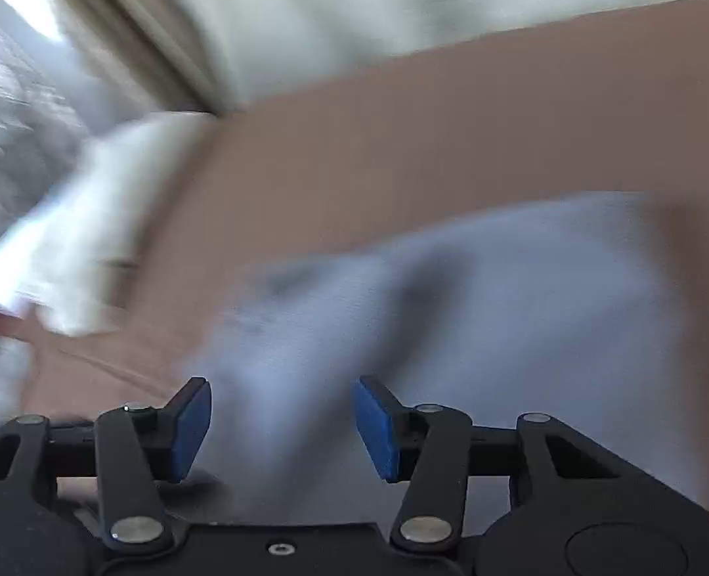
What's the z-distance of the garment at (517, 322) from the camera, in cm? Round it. It's roughly 27 centimeters from the lens.
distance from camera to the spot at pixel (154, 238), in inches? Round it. Roughly 24 inches from the viewpoint.
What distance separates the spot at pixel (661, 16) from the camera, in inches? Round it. The camera is 15 inches from the spot at pixel (661, 16).
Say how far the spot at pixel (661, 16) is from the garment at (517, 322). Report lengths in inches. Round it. Somewhere around 15 inches.
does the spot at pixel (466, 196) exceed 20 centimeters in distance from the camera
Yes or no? yes
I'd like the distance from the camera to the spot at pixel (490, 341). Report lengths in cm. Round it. I'd estimate 27 centimeters.
